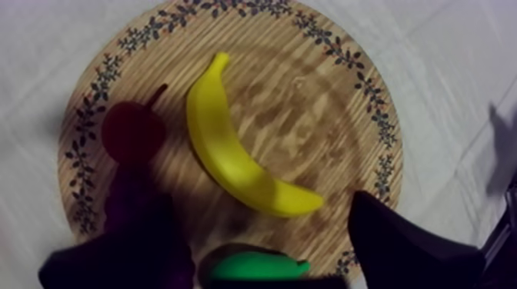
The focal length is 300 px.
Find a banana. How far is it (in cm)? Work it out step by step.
Location: (230, 161)
Opposite edges: (196, 81), (287, 218)
Size in pixels = √((287 - 196)² + (218 - 81)²) = 164 px
Actual size ≈ 13.2 cm
Depth = focal length × actual size / size in pixels = 300 × 13.2 / 164 = 24.1 cm
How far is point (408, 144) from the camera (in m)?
0.29
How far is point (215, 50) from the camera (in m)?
0.24
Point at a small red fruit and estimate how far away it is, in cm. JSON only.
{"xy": [131, 131], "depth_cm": 20.0}
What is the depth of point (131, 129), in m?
0.20
